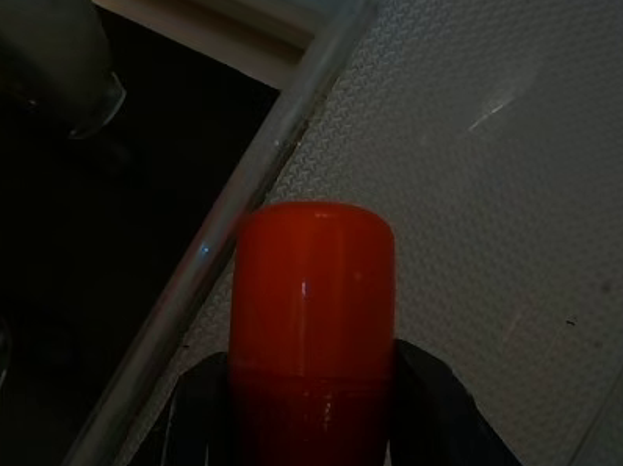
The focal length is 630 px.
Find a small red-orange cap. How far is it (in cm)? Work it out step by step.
Position in the image: (312, 294)
Endpoints: (309, 376), (319, 202)
Apparent size = √((319 - 309)² + (376 - 202)²) = 174 px
Physical size ≈ 2.5 cm
Distance = focal length · physical size / apparent size = 630 · 2.5 / 174 = 9.1 cm
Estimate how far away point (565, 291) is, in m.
0.138
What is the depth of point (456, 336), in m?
0.133
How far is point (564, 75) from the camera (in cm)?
14.6
